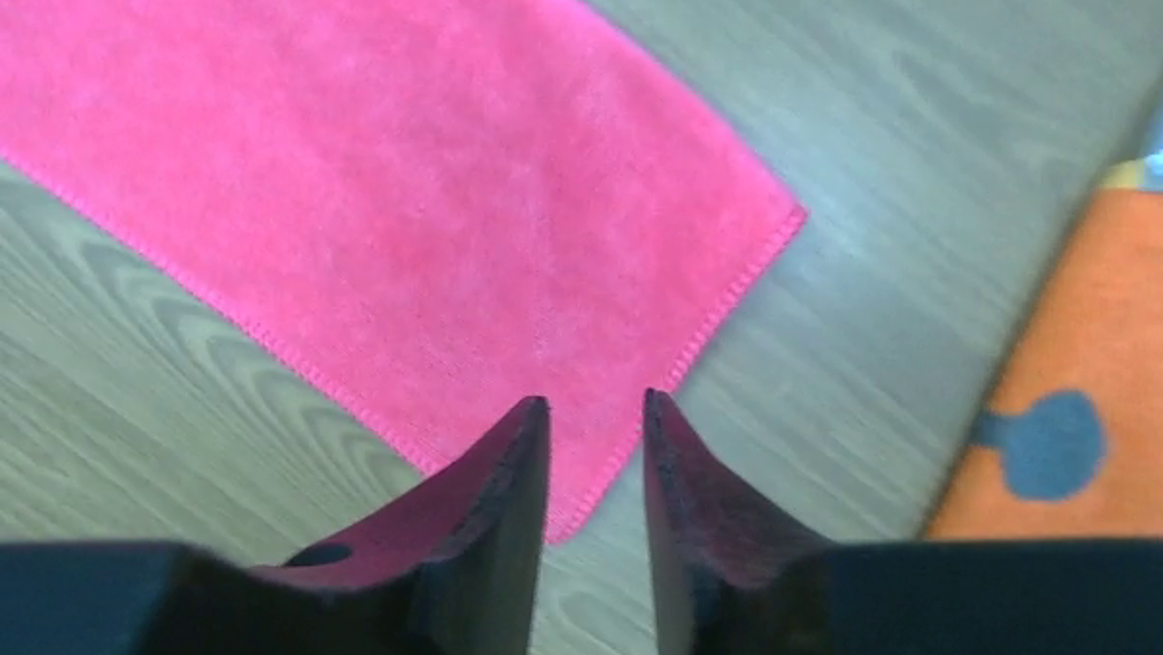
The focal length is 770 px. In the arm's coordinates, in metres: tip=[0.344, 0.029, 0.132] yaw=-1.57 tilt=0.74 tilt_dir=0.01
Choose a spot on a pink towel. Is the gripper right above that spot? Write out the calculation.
Pink towel: pixel (281, 66)
Where the gripper would land: (612, 330)
Gap right in the picture ≈ -0.103 m
Gap up in the picture ≈ 0.086 m
Picture right, in the arm's axes = (cos(yaw), sin(yaw)) = (cos(-1.57), sin(-1.57)) = (0.001, -1.000)
Picture up, in the arm's axes = (-sin(yaw), cos(yaw)) = (1.000, 0.001)
Move = gap right · picture right + gap up · picture up = -0.103 · (0.001, -1.000) + 0.086 · (1.000, 0.001) = (0.086, 0.103) m
New position = tip + move = (0.344, 0.029) + (0.086, 0.103) = (0.430, 0.132) m
Length of the move = √(0.086² + 0.103²) = 0.134 m
Lined up (within 0.02 m)? 0.134 ≥ 0.02, so no
